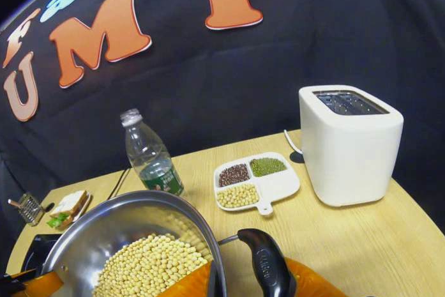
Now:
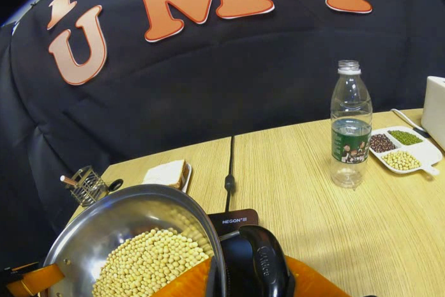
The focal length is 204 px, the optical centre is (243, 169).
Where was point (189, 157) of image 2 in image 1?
[95, 187]
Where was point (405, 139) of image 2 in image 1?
[264, 168]
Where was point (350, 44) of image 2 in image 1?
[234, 64]
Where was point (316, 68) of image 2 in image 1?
[198, 96]
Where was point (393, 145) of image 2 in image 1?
[245, 177]
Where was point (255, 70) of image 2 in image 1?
[140, 107]
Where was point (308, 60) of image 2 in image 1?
[187, 90]
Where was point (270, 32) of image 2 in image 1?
[150, 68]
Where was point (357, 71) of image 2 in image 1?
[138, 120]
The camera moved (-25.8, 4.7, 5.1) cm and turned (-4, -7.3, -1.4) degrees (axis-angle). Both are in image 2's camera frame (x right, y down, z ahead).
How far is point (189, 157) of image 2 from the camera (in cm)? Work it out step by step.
Same point in image 1: (95, 187)
Lens distortion: too large to triangulate
Depth by eye ≈ 53.9 cm
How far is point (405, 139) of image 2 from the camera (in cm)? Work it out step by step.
Same point in image 1: (264, 168)
Lens distortion: too large to triangulate
Depth by eye ≈ 34.9 cm
